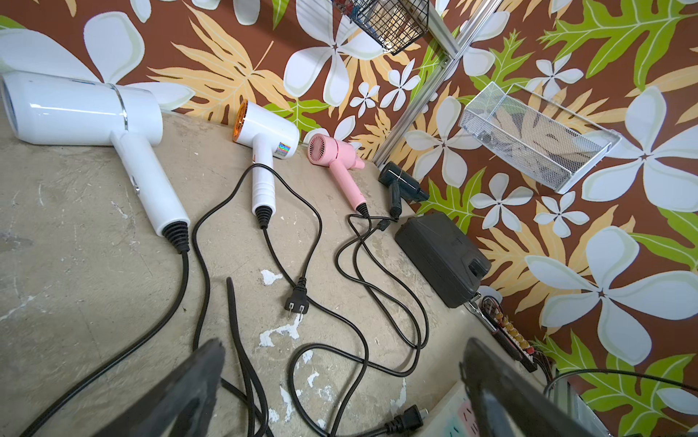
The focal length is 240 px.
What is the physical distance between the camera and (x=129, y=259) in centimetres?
23.7

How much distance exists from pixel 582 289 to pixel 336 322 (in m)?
0.60

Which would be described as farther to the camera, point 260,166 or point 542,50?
point 542,50

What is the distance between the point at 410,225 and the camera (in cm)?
53.6

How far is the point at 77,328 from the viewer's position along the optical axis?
186mm

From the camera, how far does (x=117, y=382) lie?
18.0 centimetres

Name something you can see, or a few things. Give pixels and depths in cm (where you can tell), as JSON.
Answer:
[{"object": "rigid plug", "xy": [297, 301], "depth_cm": 29.2}, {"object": "cords", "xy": [186, 272]}]

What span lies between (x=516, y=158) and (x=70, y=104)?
73.5cm

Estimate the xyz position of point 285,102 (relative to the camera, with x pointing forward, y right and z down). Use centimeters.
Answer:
(57.2, -14.4, -24.6)

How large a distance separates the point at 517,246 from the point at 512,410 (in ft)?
2.31

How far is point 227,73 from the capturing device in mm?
466

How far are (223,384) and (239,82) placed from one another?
48.8cm

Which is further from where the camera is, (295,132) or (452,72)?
(452,72)

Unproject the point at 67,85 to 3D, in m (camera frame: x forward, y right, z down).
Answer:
(0.251, -0.288, -0.125)

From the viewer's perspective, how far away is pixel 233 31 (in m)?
0.42

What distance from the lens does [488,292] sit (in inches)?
27.34

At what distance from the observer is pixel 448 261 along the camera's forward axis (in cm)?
49.7

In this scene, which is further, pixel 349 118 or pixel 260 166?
pixel 349 118
